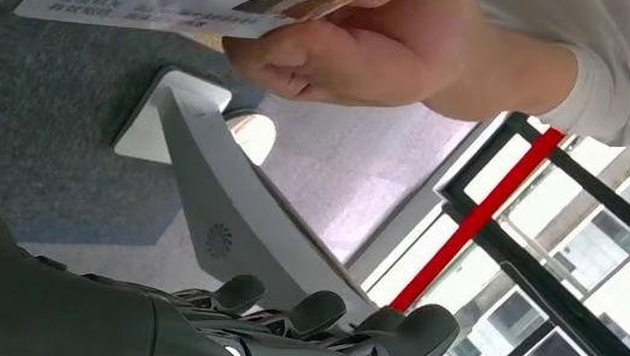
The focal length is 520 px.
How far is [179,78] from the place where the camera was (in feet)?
5.02

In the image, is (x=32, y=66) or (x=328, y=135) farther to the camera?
(x=328, y=135)

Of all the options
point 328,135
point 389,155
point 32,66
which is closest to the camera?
point 32,66

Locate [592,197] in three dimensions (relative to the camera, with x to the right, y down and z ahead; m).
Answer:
(1.793, 0.129, 3.299)

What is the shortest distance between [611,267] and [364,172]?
67.12 inches

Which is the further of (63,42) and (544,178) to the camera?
(544,178)

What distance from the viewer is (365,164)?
2752 millimetres

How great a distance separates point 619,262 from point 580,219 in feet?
1.16

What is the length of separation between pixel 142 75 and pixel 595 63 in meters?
1.19

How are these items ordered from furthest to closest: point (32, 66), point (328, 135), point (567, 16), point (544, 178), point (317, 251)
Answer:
point (544, 178), point (328, 135), point (317, 251), point (32, 66), point (567, 16)

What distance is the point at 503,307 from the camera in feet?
11.14

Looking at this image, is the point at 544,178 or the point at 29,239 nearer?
the point at 29,239

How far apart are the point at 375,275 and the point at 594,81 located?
306.9 cm

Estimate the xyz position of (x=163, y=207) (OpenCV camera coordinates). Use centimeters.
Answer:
(-56.8, 11.1, 193.4)

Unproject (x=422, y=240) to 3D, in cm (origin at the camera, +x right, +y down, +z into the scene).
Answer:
(78.3, 45.8, 373.7)

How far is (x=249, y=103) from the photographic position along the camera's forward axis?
1.85m

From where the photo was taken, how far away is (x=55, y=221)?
1.65 metres

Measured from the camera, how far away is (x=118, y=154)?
1610 millimetres

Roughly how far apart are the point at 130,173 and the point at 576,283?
9.240 feet

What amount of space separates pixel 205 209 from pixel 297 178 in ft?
3.48

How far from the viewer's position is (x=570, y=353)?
3.09 meters

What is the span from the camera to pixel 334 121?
2.28m

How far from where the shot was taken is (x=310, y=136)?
2252 millimetres
